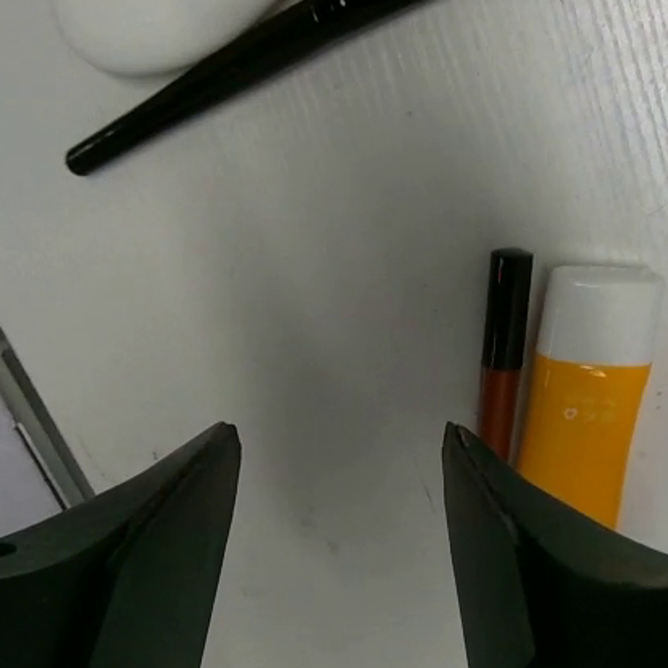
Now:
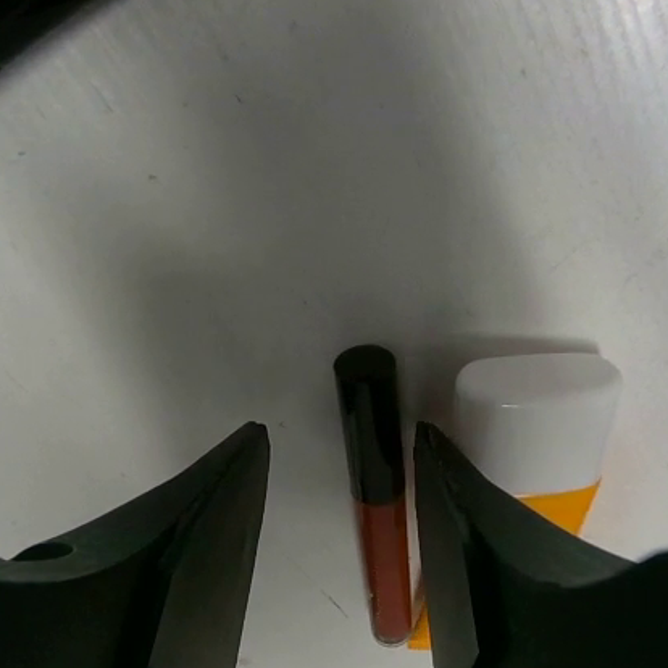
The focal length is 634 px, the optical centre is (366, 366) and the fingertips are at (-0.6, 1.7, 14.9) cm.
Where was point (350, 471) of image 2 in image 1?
[485, 342]
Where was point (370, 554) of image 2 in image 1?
[487, 417]
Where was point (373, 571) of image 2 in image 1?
[487, 431]
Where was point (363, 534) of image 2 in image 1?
[485, 400]
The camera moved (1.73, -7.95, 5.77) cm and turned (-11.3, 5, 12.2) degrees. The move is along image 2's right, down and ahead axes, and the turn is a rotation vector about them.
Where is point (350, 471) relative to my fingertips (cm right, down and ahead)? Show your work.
In image 1: (485, 342)
Lens distortion: small
With the camera's turn undone = (485, 342) rotated by (11.3, -5, -12.2) degrees = (410, 197)
Shift in y = 197 - 471 = -274 px
Pixels from centre = 197 - 366 = -169 px
Depth = (focal length × move down - pixels from centre × move ahead) / shift = (634 × (-7.95) - (-169) × 5.77) / (-274) = (-5040.3 - (-975.13)) / (-274) = -4065.17 / (-274) = 14.8 cm
Right of the camera = (x - centre x) × depth / focal length = (350 - 366) × 14.8 / 634 = -0.4 cm
Down from the camera = (y - centre y) × depth / focal length = (471 - 366) × 14.8 / 634 = 2.5 cm
From the fingertips = (right, down, depth) - fingertips = (-0.4, 2.5, 14.8) - (-0.6, 1.7, 14.9) = (0.2, 0.8, -0.1) cm
Between the fingers? yes
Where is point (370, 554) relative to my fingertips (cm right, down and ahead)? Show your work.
In image 1: (487, 417)
Lens distortion: small
With the camera's turn undone = (487, 417) rotated by (11.3, -5, -12.2) degrees = (426, 272)
Shift in y = 272 - 554 = -282 px
Pixels from centre = 272 - 366 = -94 px
Depth = (focal length × move down - pixels from centre × move ahead) / shift = (634 × (-7.95) - (-94) × 5.77) / (-282) = (-5040.3 - (-542.38)) / (-282) = -4497.92 / (-282) = 16.0 cm
Right of the camera = (x - centre x) × depth / focal length = (370 - 366) × 16.0 / 634 = 0.1 cm
Down from the camera = (y - centre y) × depth / focal length = (554 - 366) × 16.0 / 634 = 4.7 cm
From the fingertips = (right, down, depth) - fingertips = (0.1, 4.7, 16.0) - (-0.6, 1.7, 14.9) = (0.7, 3.0, 1.1) cm
Between the fingers? no
